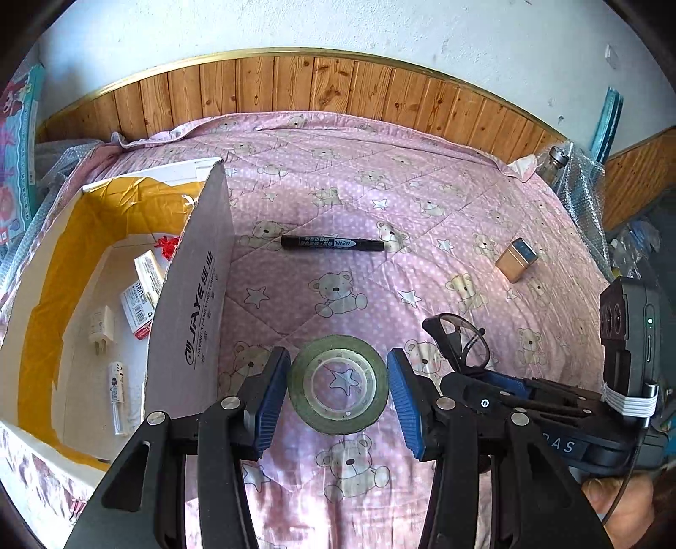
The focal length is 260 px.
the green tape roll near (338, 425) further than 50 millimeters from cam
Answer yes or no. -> yes
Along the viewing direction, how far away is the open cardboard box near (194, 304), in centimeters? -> 17.7 centimeters
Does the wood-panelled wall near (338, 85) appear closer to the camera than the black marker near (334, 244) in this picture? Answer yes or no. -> no
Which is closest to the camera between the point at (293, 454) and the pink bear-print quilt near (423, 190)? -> the point at (293, 454)
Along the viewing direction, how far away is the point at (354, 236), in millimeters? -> 353 millimeters
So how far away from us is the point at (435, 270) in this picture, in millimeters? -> 331 millimeters
